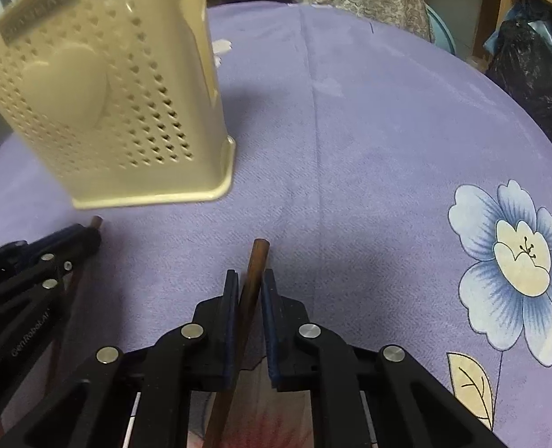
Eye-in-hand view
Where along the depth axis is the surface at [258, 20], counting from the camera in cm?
35.2 cm
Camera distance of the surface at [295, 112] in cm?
21.1 cm
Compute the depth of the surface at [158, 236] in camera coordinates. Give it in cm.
15.6 cm
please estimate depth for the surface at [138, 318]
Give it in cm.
12.8 cm
